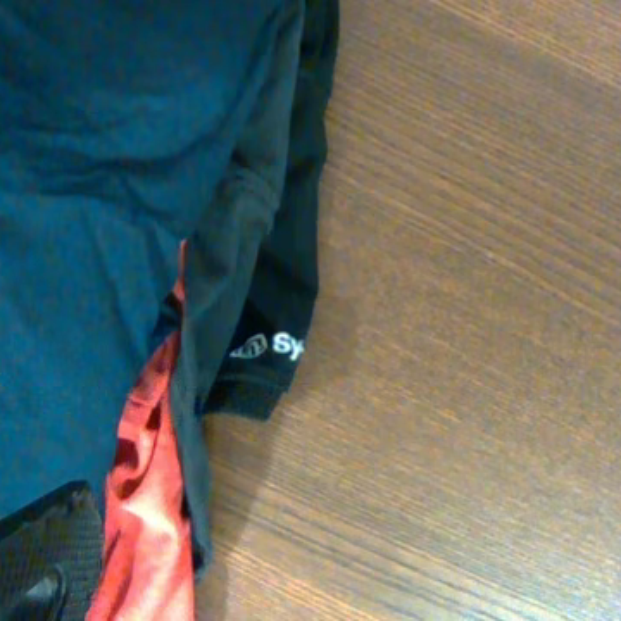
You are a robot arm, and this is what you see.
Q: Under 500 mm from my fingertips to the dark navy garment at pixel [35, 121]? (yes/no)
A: Yes.
